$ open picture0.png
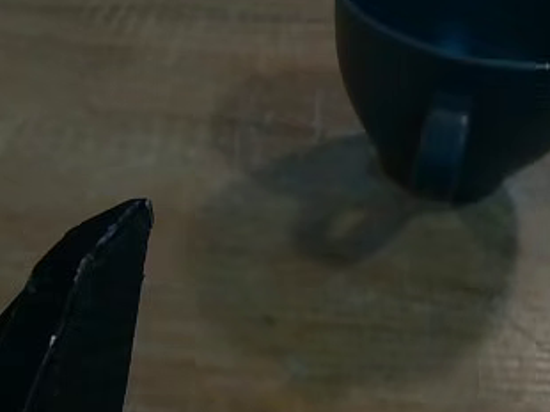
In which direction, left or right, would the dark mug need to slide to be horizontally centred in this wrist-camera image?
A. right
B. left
B

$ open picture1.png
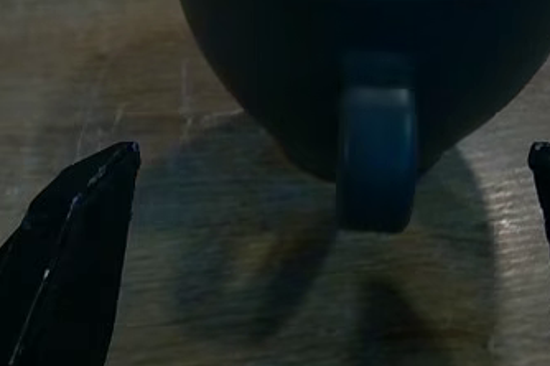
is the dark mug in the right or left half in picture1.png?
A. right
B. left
A

